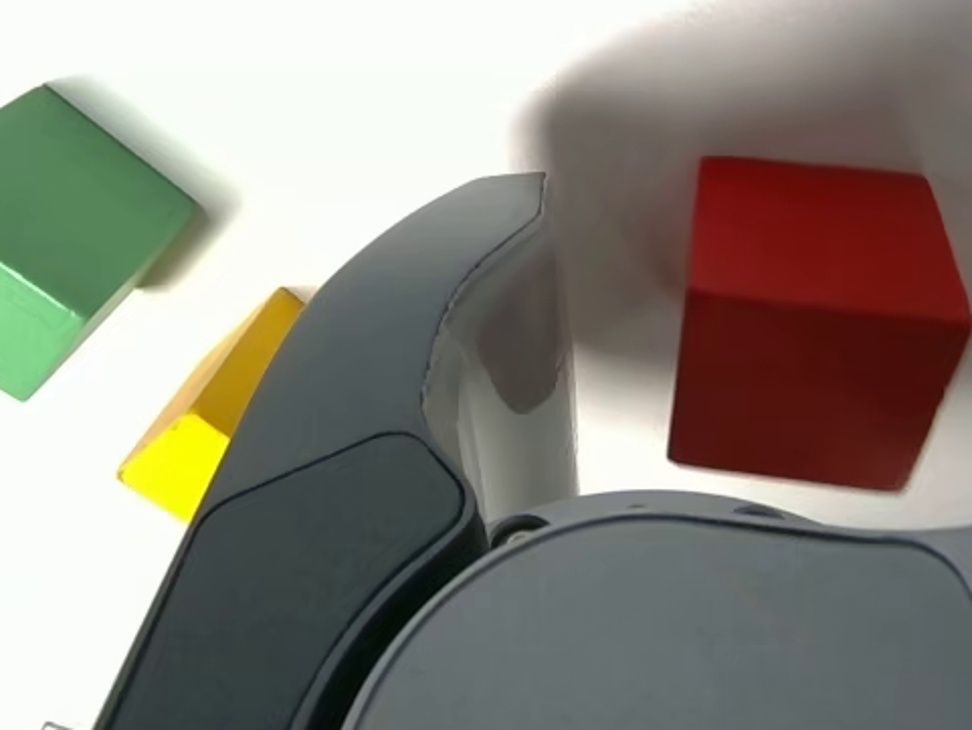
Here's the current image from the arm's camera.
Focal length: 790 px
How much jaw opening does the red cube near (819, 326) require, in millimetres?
Close to 39 mm.
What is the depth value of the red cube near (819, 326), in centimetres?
About 11.4 cm from the camera.
